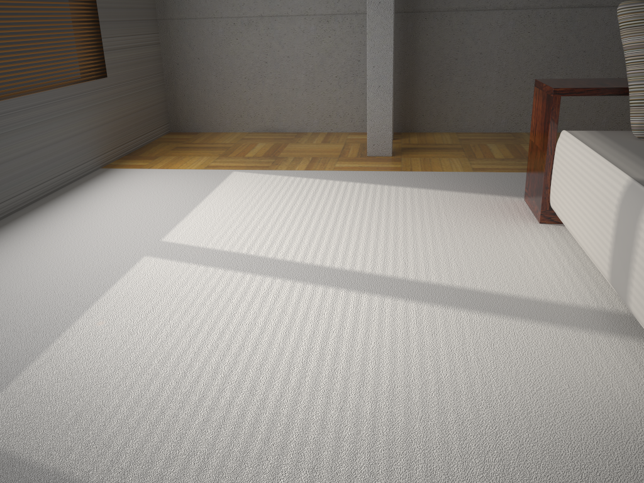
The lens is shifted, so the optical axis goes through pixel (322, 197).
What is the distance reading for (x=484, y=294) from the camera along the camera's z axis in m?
2.25

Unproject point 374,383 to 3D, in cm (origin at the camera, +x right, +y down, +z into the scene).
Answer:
(16, 58, 173)

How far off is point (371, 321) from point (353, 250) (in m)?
0.66

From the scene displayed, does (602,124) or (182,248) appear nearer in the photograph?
(182,248)

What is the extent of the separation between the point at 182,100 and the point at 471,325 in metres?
4.23

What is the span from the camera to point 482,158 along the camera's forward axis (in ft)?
14.2

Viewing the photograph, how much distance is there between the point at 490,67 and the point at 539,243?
2.73 metres

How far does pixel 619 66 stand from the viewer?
16.0 ft

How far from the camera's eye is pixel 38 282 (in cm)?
246

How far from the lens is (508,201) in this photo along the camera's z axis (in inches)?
131

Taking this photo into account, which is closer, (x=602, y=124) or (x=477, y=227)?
(x=477, y=227)

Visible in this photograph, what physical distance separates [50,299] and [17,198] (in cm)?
138

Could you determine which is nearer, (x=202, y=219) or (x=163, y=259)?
(x=163, y=259)

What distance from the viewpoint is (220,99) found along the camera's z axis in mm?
5461

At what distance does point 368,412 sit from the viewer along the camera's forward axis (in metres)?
1.60

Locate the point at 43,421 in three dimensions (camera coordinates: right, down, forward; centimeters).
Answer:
(-81, 65, 161)

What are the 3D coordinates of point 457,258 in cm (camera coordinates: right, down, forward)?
(63, 29, 258)

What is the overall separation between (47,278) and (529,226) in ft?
7.82

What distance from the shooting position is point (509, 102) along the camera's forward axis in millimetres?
5101

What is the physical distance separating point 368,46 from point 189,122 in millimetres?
2209

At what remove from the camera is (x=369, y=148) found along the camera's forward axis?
444 cm

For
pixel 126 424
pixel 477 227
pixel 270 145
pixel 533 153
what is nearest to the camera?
pixel 126 424

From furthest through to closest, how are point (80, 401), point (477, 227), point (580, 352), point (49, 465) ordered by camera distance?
point (477, 227)
point (580, 352)
point (80, 401)
point (49, 465)
